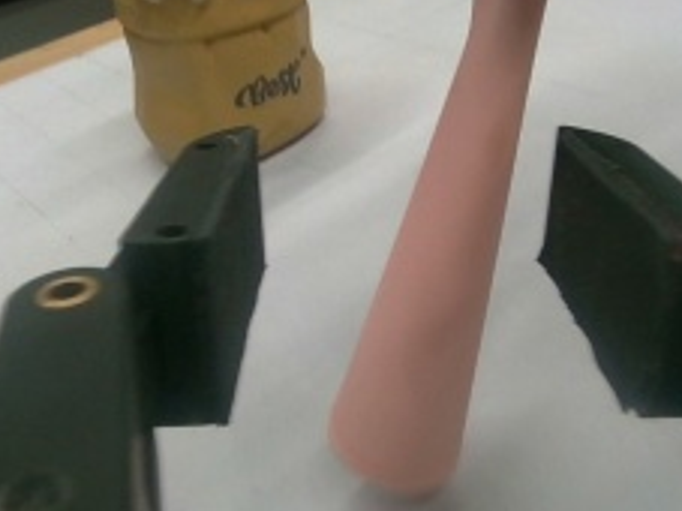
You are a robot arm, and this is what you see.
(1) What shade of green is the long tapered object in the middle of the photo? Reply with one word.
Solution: Pink
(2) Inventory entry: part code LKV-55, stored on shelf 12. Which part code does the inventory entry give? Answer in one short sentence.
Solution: The part code is LKV-55.
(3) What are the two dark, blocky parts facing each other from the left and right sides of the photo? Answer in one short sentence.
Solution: They are the jaws of a gripper.
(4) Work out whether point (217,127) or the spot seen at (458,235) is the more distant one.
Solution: point (217,127)
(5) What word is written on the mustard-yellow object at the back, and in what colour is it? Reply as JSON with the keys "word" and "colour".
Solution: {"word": "Best", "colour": "black"}
